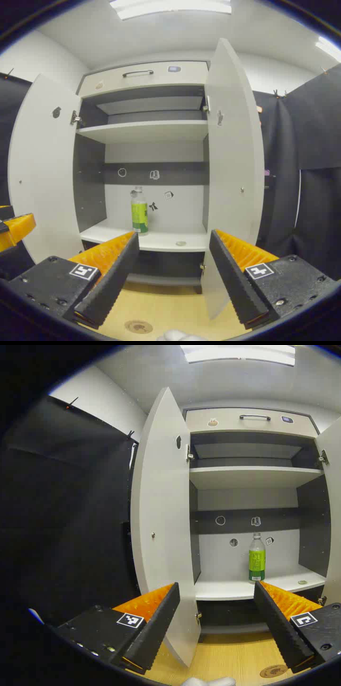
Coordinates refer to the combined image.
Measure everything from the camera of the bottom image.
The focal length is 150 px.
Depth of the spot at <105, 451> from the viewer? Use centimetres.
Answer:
Its depth is about 81.5 cm.
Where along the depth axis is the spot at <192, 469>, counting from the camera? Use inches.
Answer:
Around 17.8 in.
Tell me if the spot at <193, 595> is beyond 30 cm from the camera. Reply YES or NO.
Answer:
YES
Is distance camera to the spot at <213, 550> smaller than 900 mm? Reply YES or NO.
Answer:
YES
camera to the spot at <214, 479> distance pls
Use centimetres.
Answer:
I'd say 52.0 cm.
